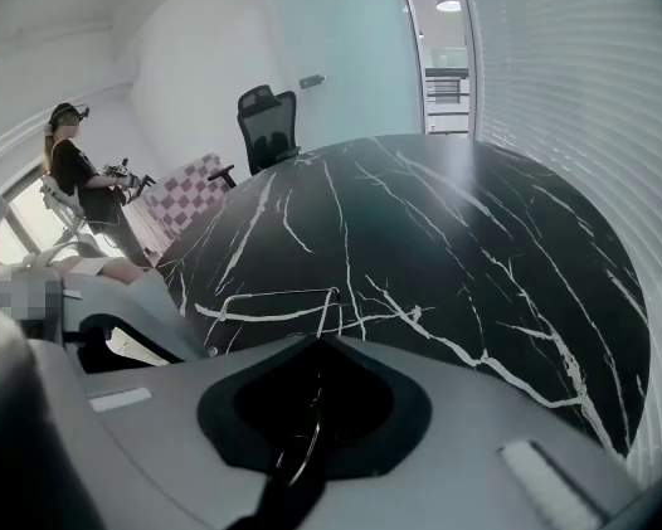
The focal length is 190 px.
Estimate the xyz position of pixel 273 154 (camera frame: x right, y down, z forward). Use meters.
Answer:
(-0.441, -0.844, 1.267)

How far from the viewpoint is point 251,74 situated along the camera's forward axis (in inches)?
40.74

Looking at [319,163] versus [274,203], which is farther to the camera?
[319,163]

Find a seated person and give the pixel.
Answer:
(79, 176)

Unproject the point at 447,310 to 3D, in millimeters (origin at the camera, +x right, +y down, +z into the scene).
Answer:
(95, 39, 142)

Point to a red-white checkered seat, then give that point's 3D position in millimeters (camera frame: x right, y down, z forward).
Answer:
(194, 181), at (-941, -550, 1047)

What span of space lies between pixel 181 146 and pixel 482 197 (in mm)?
2700

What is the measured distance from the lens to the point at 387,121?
124.3 cm

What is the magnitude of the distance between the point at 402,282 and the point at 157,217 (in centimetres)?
136.3

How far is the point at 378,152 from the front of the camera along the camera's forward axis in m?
0.40

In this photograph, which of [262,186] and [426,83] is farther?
[426,83]

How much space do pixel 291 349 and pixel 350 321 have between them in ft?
0.24

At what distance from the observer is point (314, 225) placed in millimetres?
261

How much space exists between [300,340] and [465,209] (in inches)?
9.56

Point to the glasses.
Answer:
(301,442)

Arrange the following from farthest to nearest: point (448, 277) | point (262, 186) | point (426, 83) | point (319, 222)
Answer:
point (426, 83), point (262, 186), point (319, 222), point (448, 277)

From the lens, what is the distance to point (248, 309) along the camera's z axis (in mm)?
191

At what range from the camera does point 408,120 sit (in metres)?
1.21

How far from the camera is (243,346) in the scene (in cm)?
16.3

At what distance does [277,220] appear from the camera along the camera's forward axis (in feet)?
0.97
